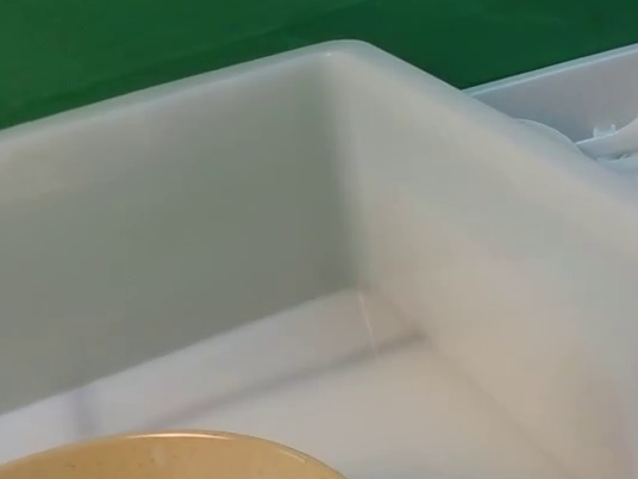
Between the point at (270, 219) and the point at (546, 452), the one closer to the camera is the point at (546, 452).
The distance from the camera to the point at (464, 284) comes out to twenty-one inches.
From where the picture was taken, the point at (137, 25) is about twenty-five inches away.
From where the picture was taken, the point at (493, 334) is about twenty inches away.
A string stretched from the point at (143, 308) to the point at (464, 284) would measure eight inches.
